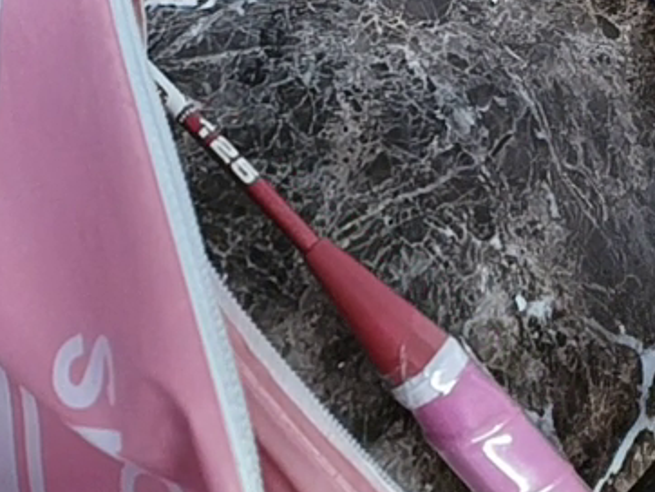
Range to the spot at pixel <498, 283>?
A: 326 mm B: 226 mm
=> B
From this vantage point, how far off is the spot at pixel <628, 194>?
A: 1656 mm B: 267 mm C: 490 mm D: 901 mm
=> B
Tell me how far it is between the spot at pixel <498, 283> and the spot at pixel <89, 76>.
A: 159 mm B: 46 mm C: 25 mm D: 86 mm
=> A
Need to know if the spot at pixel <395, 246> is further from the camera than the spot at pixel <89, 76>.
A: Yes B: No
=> A
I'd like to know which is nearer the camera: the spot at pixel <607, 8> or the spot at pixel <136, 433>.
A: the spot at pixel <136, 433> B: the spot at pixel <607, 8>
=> A
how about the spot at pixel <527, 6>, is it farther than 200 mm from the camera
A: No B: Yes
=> B
